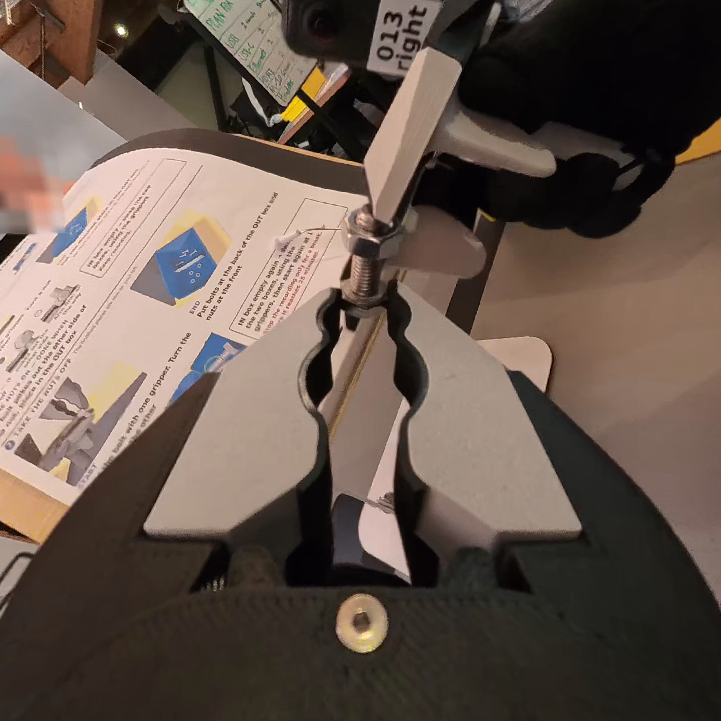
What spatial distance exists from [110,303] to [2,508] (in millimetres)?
149

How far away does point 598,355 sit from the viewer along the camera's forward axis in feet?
1.08

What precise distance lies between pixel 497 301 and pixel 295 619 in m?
0.43

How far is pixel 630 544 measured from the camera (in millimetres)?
63

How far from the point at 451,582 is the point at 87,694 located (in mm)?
43

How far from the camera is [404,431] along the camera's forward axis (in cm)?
8.0

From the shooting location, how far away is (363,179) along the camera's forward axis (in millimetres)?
333

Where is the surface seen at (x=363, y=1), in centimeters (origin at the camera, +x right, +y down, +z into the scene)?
(0.1, -17.5, 19.2)

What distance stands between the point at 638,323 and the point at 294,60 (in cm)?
122.0

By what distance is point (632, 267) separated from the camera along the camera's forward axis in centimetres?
34.1

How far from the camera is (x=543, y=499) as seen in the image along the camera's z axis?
0.225 ft

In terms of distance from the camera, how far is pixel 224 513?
6.7cm

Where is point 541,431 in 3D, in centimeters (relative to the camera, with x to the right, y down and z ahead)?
(3.4, 1.3, 8.0)

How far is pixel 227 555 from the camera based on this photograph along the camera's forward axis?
6.5 centimetres

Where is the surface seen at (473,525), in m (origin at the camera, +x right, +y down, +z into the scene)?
(0.017, 0.025, 0.066)

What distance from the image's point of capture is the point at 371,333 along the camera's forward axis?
28.9 cm

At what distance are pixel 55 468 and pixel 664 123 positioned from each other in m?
0.39
